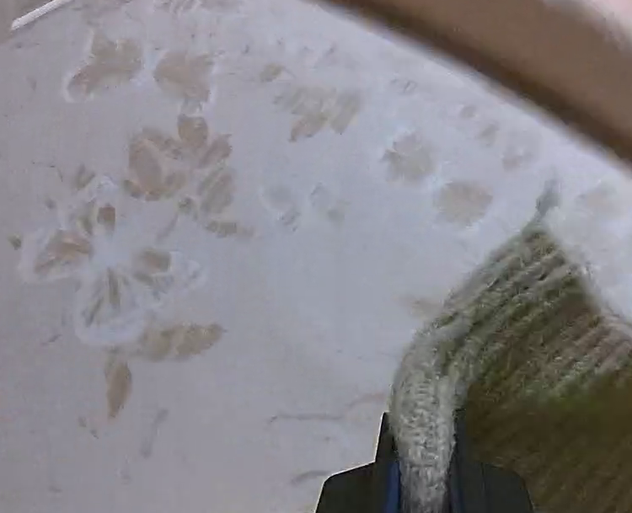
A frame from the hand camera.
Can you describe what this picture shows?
A black gripper is holding a piece of ribbed, greenish-grey knitted fabric above a pale surface with a faded beige floral pattern.
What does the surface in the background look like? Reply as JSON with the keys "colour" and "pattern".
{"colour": "pale grey-white", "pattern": "beige flowers and leaves"}
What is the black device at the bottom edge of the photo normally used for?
Gripping and holding objects
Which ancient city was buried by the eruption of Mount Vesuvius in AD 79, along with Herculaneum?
Pompeii was buried along with Herculaneum by the eruption of Mount Vesuvius.
Which is nearer to the camera, would you say: the point at 511,13 or the pale floral cover at 89,207? Format: JSON
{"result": "pale floral cover"}
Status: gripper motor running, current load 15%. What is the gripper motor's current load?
The gripper motor's current load is 15%.
